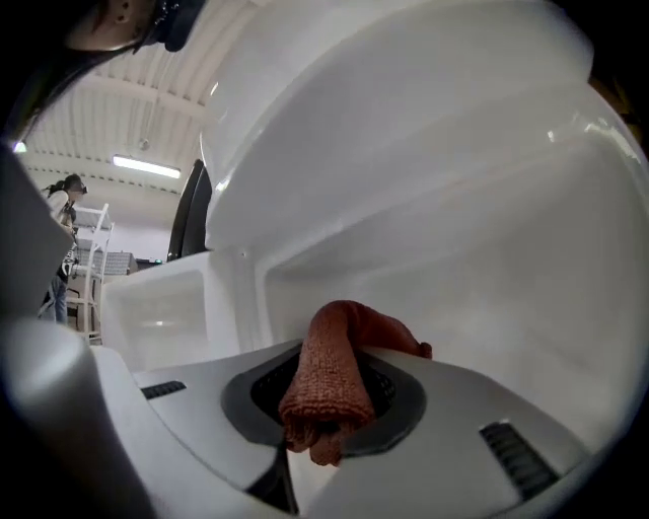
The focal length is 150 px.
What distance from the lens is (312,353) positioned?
0.08 metres

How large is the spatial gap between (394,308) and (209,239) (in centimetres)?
21.9

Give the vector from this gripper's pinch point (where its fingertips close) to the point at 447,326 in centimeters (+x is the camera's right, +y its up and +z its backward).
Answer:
(15.6, -3.0, -4.2)

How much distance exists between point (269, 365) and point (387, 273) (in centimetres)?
16.8

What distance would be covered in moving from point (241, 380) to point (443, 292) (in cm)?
21.1

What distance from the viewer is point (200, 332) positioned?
0.12m

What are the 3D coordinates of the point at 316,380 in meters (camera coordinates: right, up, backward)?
(-0.004, -0.056, -0.060)

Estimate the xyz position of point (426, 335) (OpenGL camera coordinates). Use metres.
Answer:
(0.127, -0.096, -0.161)

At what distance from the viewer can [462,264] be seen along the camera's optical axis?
0.15 meters

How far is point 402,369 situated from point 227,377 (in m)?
0.08

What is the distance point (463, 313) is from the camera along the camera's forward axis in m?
0.14

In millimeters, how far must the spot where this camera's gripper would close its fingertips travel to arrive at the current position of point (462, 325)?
177

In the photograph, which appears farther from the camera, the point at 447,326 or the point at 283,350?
the point at 447,326

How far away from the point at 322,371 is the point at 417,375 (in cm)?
4.5

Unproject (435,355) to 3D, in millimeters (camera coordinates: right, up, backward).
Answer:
(138, -121, -150)

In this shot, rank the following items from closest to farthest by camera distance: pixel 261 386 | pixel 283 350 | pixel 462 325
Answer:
pixel 261 386, pixel 283 350, pixel 462 325

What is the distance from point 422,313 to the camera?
0.17 metres

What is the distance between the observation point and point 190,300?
12.6 centimetres

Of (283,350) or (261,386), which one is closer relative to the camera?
(261,386)

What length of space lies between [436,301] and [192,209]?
71.2 cm

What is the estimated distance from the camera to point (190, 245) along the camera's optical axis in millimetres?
410

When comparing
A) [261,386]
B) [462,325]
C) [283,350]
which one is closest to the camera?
[261,386]

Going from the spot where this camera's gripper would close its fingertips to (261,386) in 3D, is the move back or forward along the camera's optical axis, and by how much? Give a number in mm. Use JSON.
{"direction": "back", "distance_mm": 51}

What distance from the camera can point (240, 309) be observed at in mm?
107

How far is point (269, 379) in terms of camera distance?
0.06 meters
